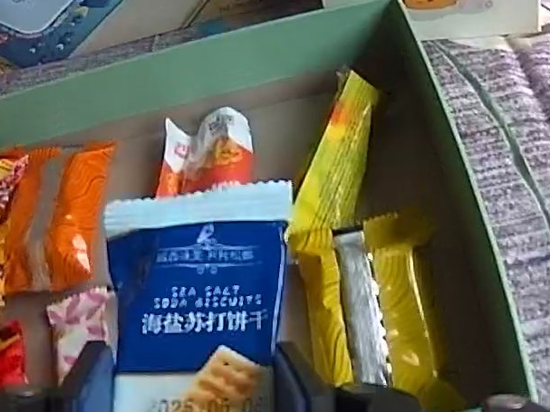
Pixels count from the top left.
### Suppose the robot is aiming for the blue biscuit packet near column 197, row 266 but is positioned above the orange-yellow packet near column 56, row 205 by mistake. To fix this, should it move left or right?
right

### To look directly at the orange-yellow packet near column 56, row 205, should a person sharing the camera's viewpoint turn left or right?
left

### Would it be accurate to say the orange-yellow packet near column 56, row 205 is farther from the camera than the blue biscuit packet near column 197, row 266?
yes

